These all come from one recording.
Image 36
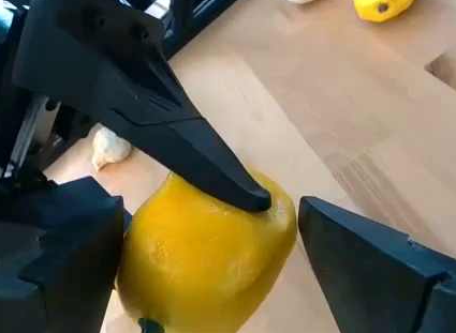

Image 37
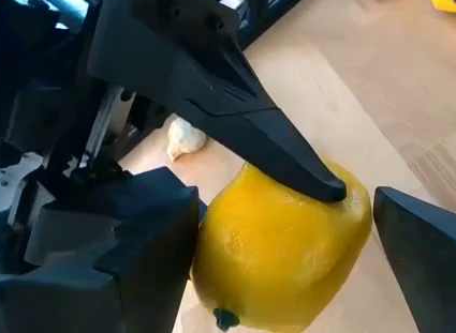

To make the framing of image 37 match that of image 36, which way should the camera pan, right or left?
Right

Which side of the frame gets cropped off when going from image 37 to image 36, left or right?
Left

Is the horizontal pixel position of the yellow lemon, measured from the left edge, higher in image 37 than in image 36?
Yes

